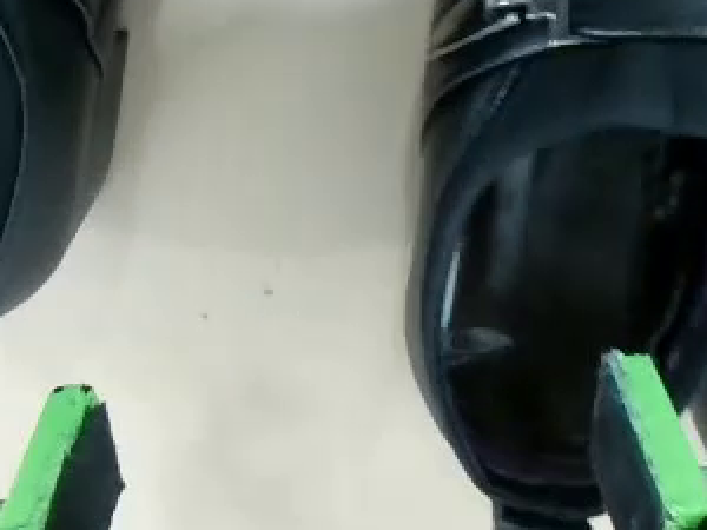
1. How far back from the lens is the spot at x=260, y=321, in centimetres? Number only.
28.9
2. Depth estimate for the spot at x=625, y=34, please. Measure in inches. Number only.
5.4
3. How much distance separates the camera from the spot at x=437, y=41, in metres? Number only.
0.176
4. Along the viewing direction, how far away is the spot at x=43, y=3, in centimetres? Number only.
16.5
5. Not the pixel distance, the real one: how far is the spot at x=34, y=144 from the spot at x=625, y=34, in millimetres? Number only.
127
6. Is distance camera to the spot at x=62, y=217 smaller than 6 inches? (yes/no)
No.
